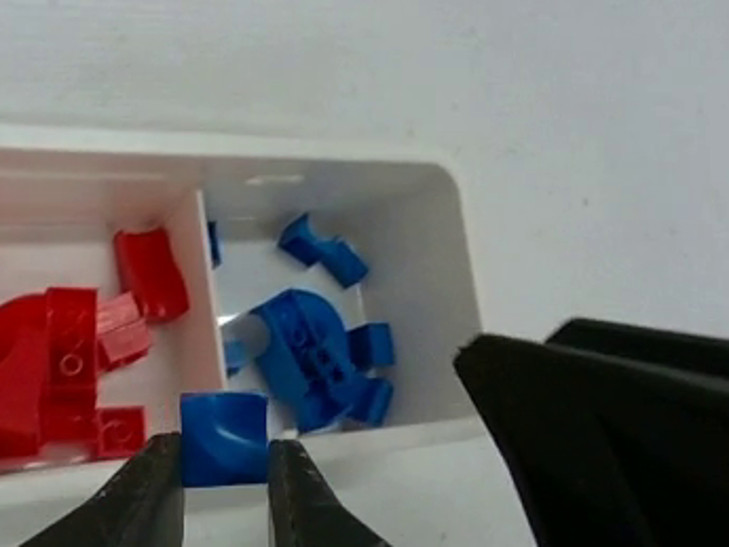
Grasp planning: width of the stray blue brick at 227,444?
approx. 0.6 in
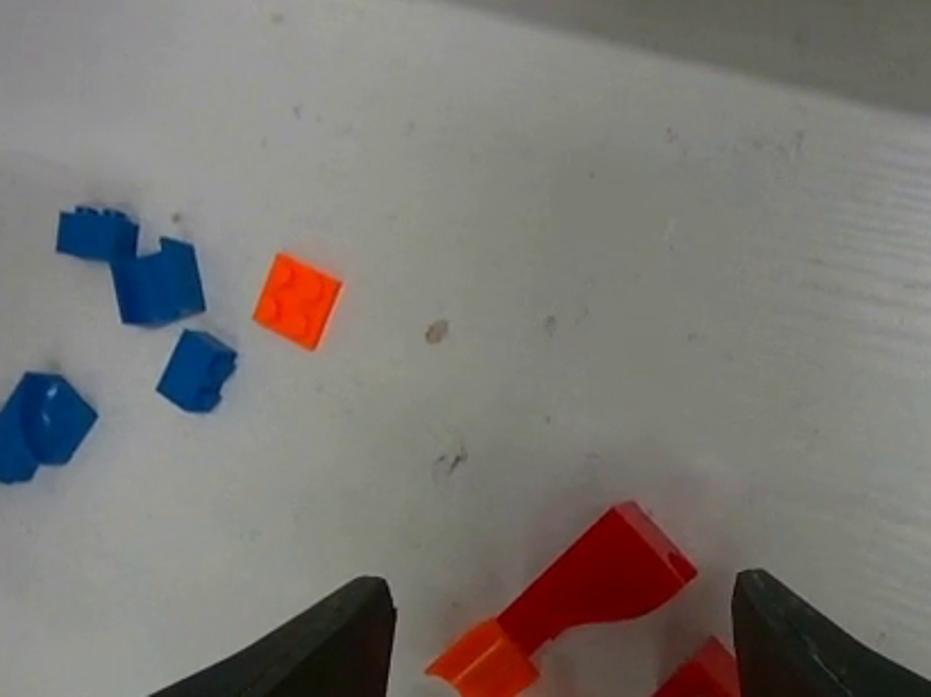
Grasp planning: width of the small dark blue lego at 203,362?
approx. 0.5 in
